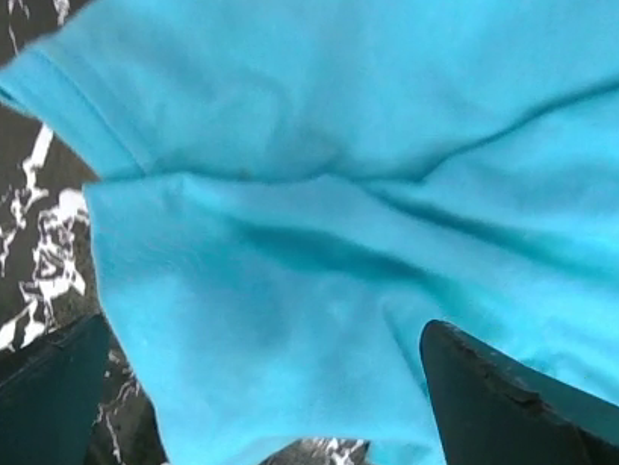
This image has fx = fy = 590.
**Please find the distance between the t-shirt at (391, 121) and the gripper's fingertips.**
3.7 in

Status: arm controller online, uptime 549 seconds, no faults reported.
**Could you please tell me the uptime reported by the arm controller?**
The reported uptime is 549 seconds.

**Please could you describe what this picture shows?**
The picture shows a close-up of a crumpled bright blue cloth item, with a stitched hem at the upper left, lying on a black marble-patterned surface between two dark gripper fingers.

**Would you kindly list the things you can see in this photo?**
I can see a piece of blue fabric that looks like a garment, a black surface with white veins, and two dark gripper fingers.

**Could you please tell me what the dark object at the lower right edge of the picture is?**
It is one of the gripper's dark fingers.

